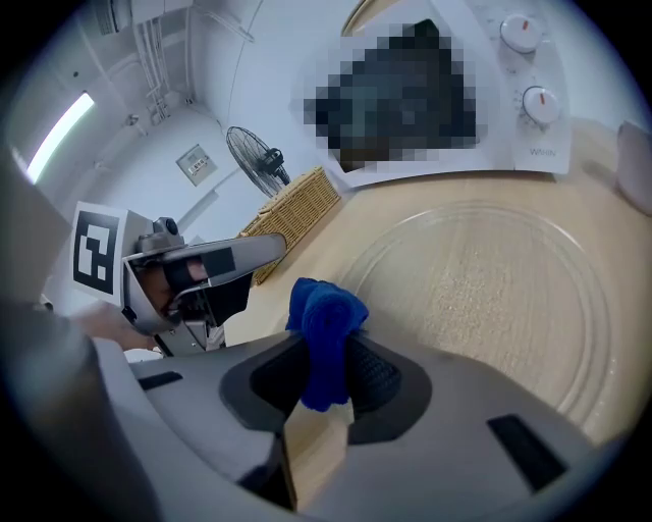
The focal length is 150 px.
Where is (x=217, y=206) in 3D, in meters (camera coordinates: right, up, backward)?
(-1.883, 0.858, -2.270)

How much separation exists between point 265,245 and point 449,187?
26.3cm

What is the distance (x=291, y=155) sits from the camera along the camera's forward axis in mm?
1536

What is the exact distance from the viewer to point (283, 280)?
267 mm

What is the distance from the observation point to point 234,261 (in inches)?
4.38

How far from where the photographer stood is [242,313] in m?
0.269

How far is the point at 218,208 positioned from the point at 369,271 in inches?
117.11

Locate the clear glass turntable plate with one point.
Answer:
[490,296]

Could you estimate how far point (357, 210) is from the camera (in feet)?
0.964

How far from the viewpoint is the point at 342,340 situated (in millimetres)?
93

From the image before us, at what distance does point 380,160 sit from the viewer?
25.4cm

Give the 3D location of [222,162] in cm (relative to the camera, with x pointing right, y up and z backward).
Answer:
(-178.4, 160.3, -210.9)

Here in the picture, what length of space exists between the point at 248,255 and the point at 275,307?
0.135 metres

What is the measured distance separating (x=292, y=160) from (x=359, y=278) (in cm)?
187.0

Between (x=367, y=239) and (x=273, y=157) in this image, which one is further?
(x=273, y=157)

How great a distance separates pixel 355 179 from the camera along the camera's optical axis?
1.088 ft

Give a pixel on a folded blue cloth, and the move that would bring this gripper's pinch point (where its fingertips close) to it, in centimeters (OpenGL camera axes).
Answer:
[324, 324], offset (0.5, 1.0, 1.4)

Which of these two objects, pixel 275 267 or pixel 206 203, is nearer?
pixel 275 267

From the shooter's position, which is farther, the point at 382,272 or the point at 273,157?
the point at 273,157
